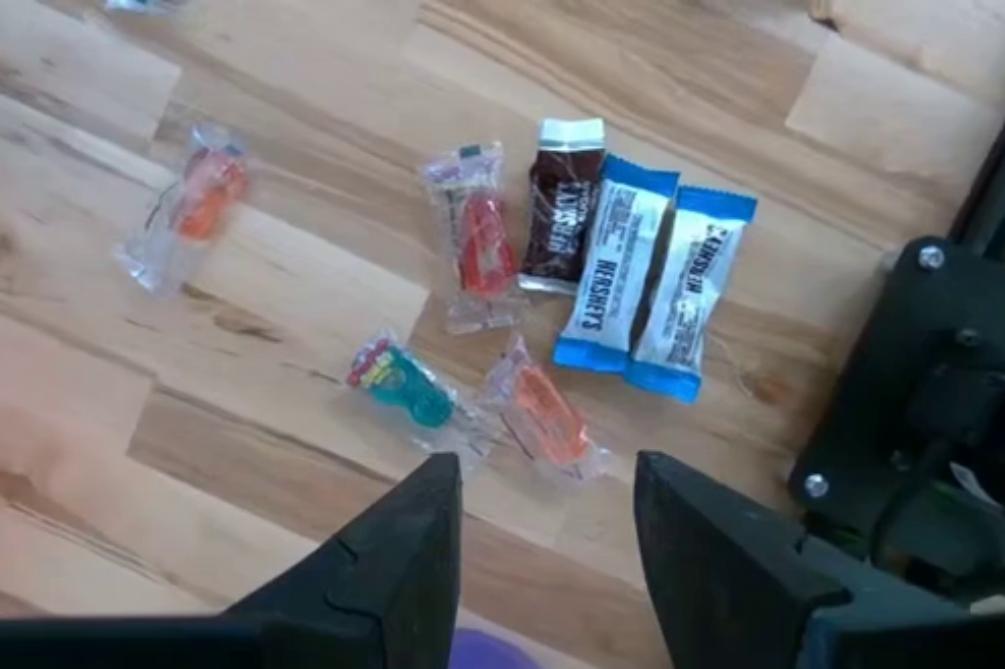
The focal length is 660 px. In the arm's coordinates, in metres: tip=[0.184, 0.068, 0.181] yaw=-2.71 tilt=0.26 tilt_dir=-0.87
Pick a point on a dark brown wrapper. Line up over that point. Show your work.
Dark brown wrapper: pixel (558, 198)
Spot straight below the gripper: (548, 360)
Error right in the picture ≈ 0.003 m
Error up in the picture ≈ 0.071 m
Picture right, in the arm's axes = (cos(yaw), sin(yaw)) = (cos(-2.71), sin(-2.71)) = (-0.908, -0.418)
Picture up, in the arm's axes = (-sin(yaw), cos(yaw)) = (0.418, -0.908)
Move = error right * picture right + error up * picture up = 0.003 * (-0.908, -0.418) + 0.071 * (0.418, -0.908) = (0.027, -0.066) m
New position = tip + move = (0.184, 0.068) + (0.027, -0.066) = (0.211, 0.002) m
Length of the move = sqrt(0.027^2 + (-0.066)^2) = 0.071 m
Lined up already (within 0.02 m)? 0.071 >= 0.02, so no
